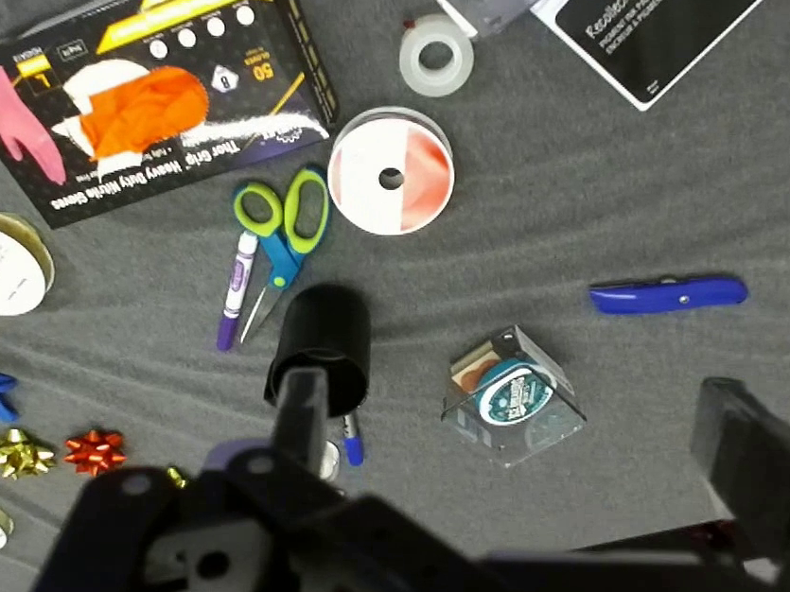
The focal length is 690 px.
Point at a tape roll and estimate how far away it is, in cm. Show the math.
Pixel: (436, 30)
Opposite edges: (407, 30), (462, 84)
Apparent size = √((462 - 407)² + (84 - 30)²) = 77 px
Physical size ≈ 5.5 cm
Distance = focal length × physical size / apparent size = 690 × 5.5 / 77 = 49.3 cm
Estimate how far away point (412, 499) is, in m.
0.848
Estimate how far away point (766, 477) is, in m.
0.132
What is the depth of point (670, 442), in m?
0.778
